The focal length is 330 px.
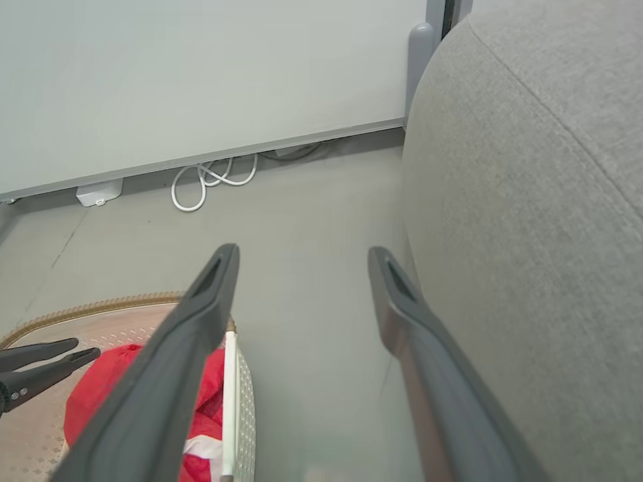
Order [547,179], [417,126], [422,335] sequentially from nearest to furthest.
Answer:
[422,335], [547,179], [417,126]

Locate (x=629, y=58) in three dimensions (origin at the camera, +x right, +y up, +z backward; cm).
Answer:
(15.7, 9.3, -16.4)

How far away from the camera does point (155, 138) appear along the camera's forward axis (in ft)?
2.029

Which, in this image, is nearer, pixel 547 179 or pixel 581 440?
pixel 581 440

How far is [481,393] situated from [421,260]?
28.6 cm

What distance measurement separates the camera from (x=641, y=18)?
0.595 ft

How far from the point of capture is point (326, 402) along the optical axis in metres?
0.406

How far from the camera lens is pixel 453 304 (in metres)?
0.249

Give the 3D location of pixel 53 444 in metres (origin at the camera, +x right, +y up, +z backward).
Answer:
(-0.327, -0.250, -0.371)

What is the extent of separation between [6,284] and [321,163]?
0.685 meters

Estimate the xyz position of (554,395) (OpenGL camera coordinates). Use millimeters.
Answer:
(97, -64, -137)

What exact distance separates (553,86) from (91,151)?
2.437ft

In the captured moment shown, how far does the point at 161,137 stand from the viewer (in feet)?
2.026

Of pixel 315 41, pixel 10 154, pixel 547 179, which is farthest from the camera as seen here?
pixel 10 154

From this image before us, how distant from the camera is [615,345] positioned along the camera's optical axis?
11.7 centimetres

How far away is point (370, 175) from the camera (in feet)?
2.190

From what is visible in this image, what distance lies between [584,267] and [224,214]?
0.600 metres

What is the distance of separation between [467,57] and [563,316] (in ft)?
0.676

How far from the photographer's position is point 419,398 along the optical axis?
2.68 inches

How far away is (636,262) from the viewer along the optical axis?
4.65 inches

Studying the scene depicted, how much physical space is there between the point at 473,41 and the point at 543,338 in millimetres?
229

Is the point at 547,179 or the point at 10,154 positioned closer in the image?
the point at 547,179

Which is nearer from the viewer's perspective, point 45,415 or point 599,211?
point 599,211
